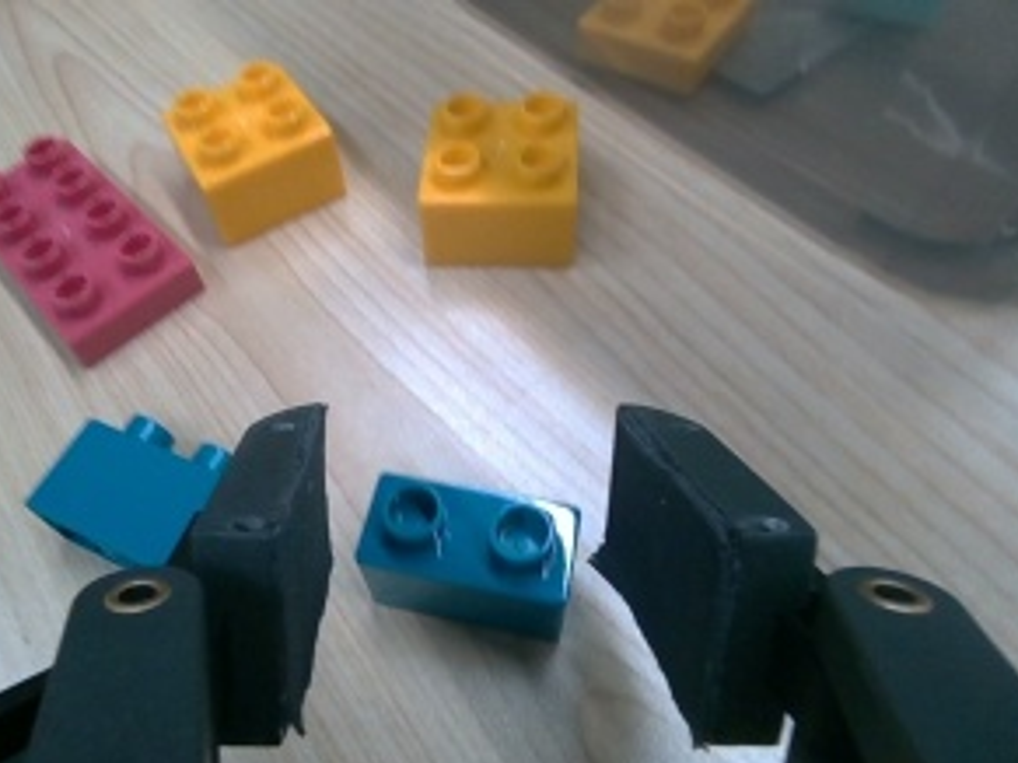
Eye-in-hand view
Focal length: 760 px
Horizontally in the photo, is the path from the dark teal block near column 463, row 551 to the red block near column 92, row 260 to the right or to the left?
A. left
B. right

A. left

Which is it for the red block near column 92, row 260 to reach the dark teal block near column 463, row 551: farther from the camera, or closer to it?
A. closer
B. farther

A. closer

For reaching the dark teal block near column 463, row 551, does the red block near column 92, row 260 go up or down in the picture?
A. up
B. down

B. down

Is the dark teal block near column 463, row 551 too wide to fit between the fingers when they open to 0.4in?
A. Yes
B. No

A. Yes

